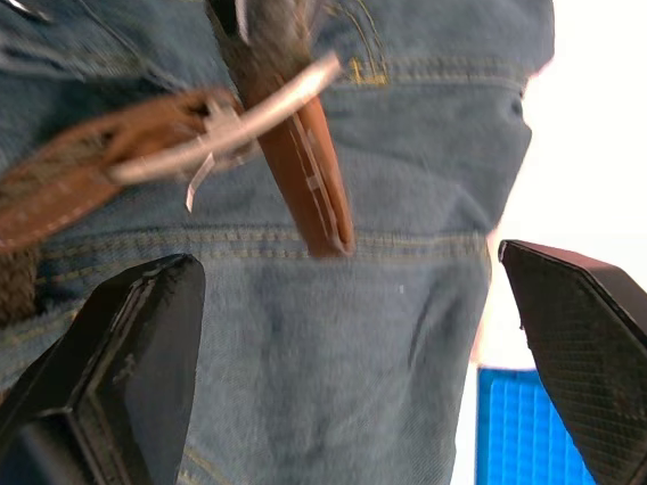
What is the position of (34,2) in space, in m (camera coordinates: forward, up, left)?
(0.140, 0.077, 0.093)

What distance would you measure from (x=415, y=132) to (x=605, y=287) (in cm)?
17.0

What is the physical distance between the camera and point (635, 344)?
0.062 m

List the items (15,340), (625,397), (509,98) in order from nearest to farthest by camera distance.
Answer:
(625,397) < (15,340) < (509,98)

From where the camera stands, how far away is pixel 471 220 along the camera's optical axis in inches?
9.81

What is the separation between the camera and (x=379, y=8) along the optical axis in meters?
0.211

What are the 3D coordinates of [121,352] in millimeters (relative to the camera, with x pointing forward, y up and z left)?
(61, -15, 28)

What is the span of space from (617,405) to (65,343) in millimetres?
80

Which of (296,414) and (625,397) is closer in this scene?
(625,397)

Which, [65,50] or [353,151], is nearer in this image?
[65,50]

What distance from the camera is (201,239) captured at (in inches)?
6.46

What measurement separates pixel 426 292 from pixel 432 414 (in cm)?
6.5

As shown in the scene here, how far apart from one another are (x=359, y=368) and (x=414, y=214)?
0.079m

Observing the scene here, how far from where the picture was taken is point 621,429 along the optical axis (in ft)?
0.214

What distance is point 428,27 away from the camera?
0.222 m

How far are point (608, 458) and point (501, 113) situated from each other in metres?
0.212

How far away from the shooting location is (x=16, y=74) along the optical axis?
0.137m

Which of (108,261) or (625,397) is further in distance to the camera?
(108,261)

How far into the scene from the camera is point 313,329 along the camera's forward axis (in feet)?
0.641

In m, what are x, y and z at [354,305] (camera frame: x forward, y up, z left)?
(0.207, -0.029, -0.014)

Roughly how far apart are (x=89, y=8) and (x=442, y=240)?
0.187 meters

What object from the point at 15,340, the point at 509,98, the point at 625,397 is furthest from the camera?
the point at 509,98

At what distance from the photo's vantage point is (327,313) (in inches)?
7.81
